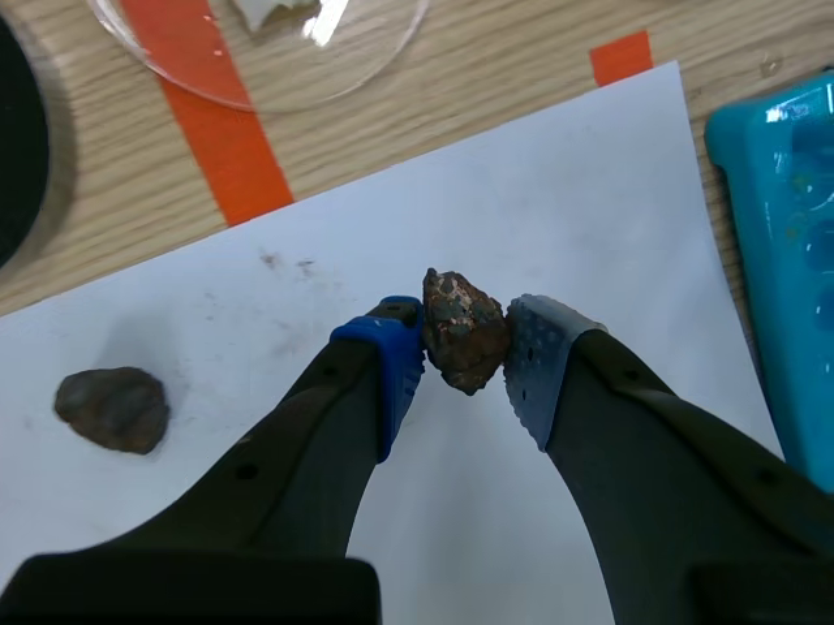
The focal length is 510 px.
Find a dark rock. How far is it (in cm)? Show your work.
Position in the image: (117, 409)
Endpoints: (105, 447), (118, 368)
Size in the image = √((118 - 105)² + (447 - 368)²) = 80 px
Actual size ≈ 2.1 cm
Distance = focal length × actual size / size in the image = 510 × 2.1 / 80 = 13.4 cm
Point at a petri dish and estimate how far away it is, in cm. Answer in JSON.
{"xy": [317, 51], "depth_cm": 13.5}
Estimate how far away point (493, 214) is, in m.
0.152
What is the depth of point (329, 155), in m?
0.141
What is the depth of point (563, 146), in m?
0.151
